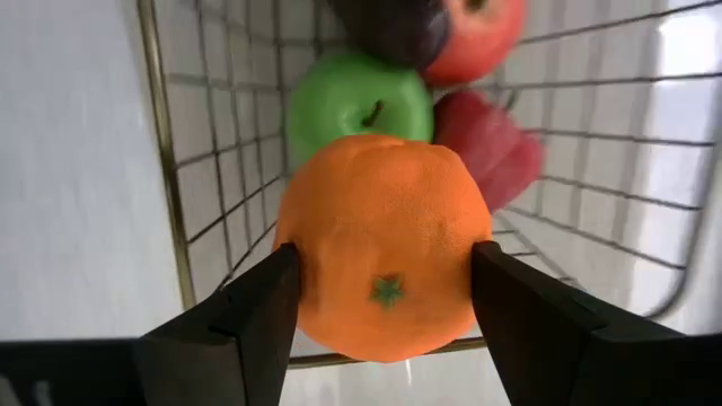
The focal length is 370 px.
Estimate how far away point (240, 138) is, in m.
0.245
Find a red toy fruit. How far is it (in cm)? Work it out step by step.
Pixel: (486, 147)
Endpoints: (449, 94), (524, 188)
Span in the image = √((524 - 449)² + (188 - 94)²) = 120 px
Actual span ≈ 6.7 cm
Distance from the camera = focal length × actual span / span in the image = 370 × 6.7 / 120 = 20.7 cm
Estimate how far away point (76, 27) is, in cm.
21.7
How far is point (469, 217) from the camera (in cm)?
10.0
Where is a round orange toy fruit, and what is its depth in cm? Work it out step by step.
Pixel: (384, 262)
Endpoints: (361, 360), (400, 138)
Span in the image = √((400 - 361)² + (360 - 138)²) = 225 px
Actual span ≈ 6.5 cm
Distance from the camera = focal length × actual span / span in the image = 370 × 6.5 / 225 = 10.7 cm
